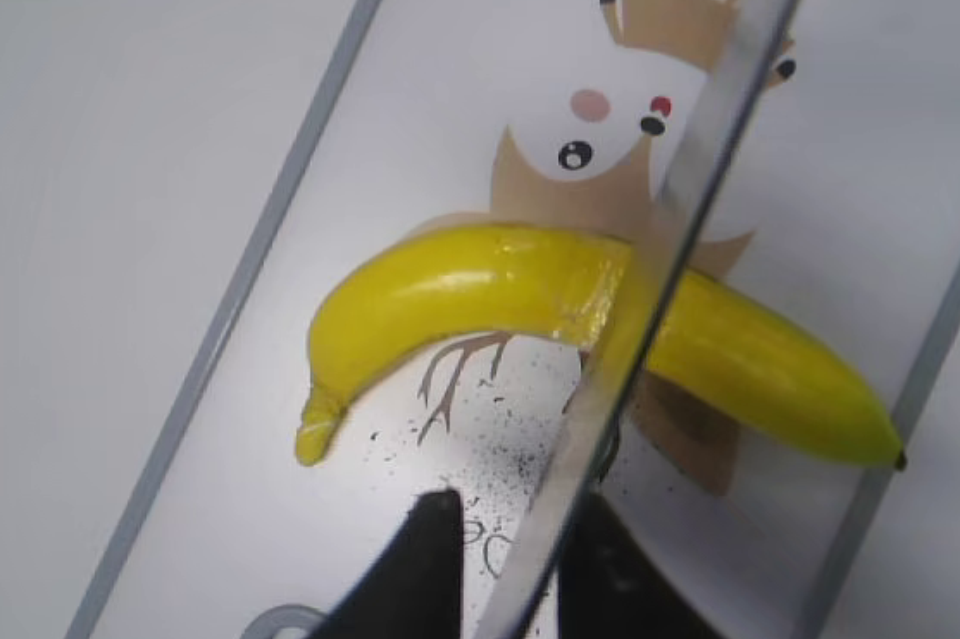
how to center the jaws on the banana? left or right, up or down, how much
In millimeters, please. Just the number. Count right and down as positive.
(+4, -1)
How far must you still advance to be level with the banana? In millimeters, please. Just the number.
135
